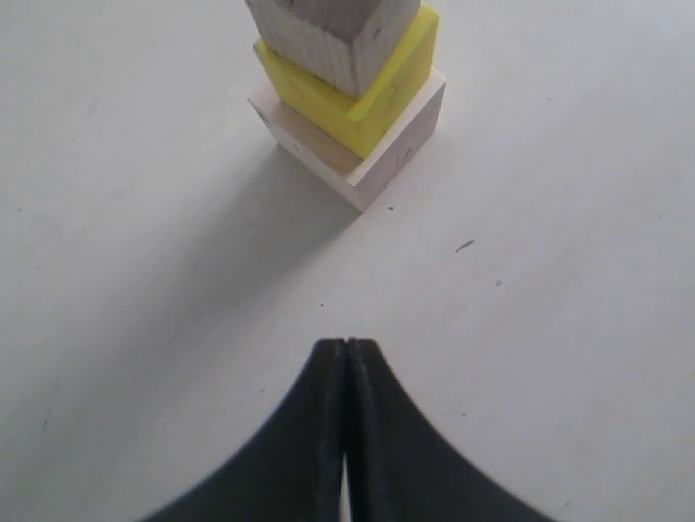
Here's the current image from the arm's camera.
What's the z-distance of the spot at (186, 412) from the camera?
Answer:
35.8 centimetres
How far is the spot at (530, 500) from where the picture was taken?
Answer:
33.0 centimetres
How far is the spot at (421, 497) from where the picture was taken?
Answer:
6.3 centimetres
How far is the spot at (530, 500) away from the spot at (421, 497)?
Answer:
31.6 centimetres
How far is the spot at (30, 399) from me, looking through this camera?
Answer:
36.9 centimetres
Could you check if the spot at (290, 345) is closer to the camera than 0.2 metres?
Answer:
No
